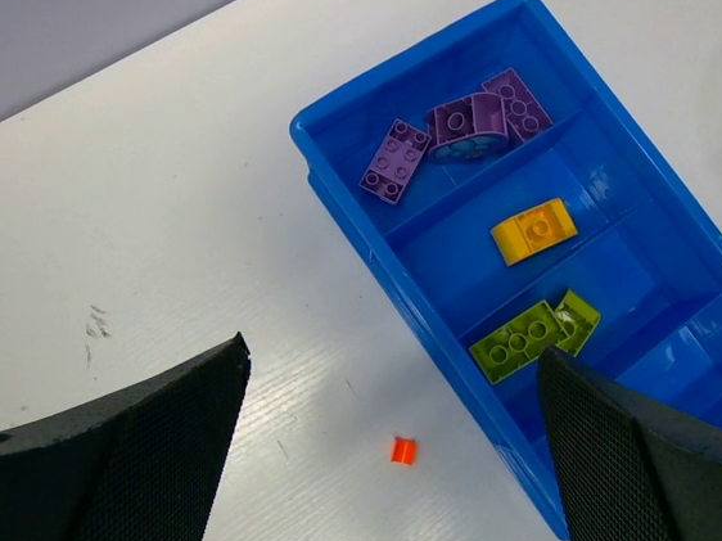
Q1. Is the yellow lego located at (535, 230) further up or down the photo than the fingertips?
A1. The yellow lego located at (535, 230) is further up in the photo.

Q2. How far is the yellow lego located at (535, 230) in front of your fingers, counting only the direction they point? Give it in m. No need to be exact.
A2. About 0.20 m, forward only.

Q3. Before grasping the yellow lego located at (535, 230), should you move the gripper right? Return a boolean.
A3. True

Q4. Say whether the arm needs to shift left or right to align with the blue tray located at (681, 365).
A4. Right, that's it.

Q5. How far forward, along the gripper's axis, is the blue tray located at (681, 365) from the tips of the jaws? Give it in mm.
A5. Approximately 128 mm.

